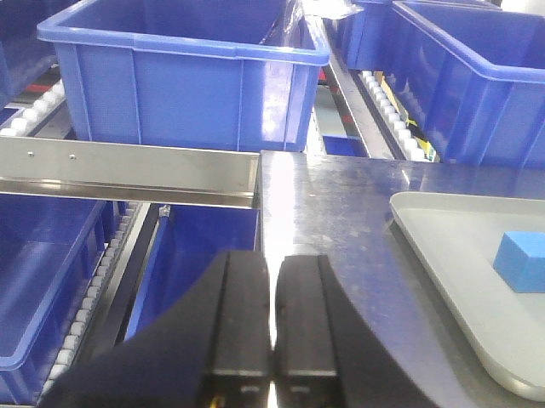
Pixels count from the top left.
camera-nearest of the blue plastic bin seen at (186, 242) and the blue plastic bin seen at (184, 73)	blue plastic bin seen at (184, 73)
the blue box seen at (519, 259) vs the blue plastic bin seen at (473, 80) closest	blue box
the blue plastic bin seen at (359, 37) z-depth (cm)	94.3
